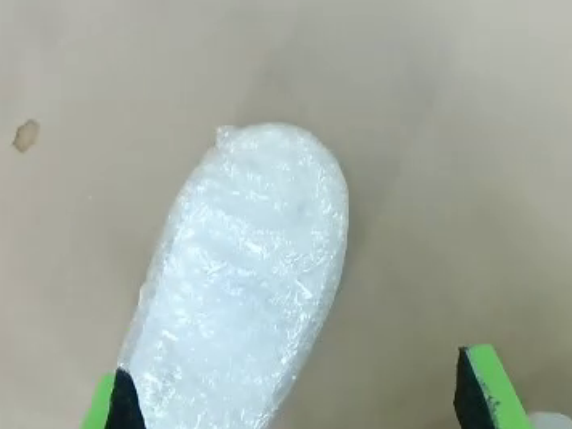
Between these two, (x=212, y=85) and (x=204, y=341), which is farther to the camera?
(x=212, y=85)

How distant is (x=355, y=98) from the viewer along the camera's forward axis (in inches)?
8.86

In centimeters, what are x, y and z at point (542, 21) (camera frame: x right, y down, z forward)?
(10.4, -7.8, 21.1)

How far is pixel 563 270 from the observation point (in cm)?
24.3

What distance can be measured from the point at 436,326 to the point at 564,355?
71mm

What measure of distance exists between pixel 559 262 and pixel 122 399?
0.198 meters

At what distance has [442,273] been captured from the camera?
0.246 metres

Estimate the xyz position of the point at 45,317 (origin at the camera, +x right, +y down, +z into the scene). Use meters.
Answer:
(-0.116, 0.050, 0.262)

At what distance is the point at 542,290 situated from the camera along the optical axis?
24.7 centimetres

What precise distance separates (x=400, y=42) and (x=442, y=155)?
4.9 cm

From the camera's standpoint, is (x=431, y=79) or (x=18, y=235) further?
(x=18, y=235)

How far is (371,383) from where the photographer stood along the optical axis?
0.264m

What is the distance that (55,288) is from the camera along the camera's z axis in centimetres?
25.7

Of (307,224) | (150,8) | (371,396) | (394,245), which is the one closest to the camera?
(307,224)

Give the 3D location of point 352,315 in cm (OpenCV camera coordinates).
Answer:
(3.0, 4.5, 25.4)

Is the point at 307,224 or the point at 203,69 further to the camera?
the point at 203,69

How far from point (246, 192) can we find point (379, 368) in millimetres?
137

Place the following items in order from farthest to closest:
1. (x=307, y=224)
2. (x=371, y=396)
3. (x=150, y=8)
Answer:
(x=371, y=396) → (x=150, y=8) → (x=307, y=224)

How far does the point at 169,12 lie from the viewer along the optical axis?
21.8 cm

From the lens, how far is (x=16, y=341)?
0.268m

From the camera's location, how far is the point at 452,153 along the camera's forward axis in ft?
0.754

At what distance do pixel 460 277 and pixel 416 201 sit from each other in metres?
0.041

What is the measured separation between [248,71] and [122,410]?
0.467 feet
